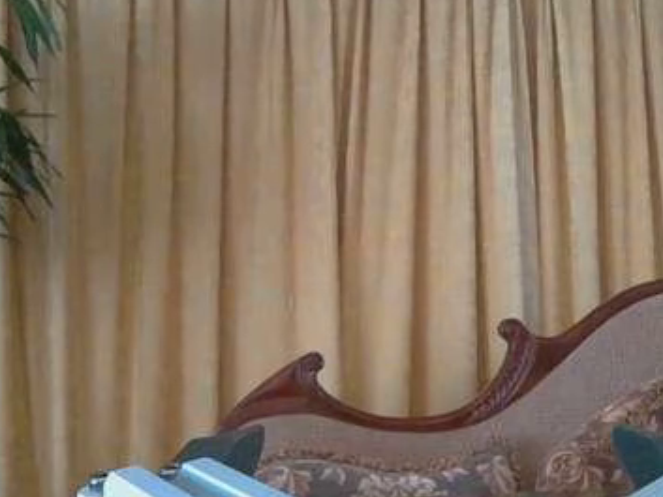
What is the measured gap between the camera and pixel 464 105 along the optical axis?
8.549 feet

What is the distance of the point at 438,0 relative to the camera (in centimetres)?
266.0

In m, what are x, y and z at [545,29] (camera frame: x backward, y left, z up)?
(-2.673, -0.786, 0.807)

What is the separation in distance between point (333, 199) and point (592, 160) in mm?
949

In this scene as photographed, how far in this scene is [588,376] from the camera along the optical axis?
6.457 ft

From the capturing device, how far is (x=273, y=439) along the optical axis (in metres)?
1.89

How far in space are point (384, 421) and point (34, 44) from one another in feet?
4.90

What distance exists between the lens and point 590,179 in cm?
259.9

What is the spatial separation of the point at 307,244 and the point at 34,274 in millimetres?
903

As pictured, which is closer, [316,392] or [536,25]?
[316,392]

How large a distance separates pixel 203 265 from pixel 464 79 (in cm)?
111.9

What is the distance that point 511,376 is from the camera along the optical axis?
2004 millimetres

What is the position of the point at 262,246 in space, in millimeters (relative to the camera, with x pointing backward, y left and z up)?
(-2588, 234, 6)

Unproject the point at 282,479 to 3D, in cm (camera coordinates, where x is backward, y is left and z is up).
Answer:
(-169.4, 10.9, -52.8)

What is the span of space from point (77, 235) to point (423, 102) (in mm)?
1263

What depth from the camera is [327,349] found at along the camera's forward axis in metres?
2.50

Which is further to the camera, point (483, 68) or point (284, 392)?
point (483, 68)

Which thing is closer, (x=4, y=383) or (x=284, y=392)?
(x=284, y=392)

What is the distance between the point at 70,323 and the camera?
2.52 meters

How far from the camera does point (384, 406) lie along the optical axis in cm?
250.8

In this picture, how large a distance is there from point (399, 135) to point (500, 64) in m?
0.45
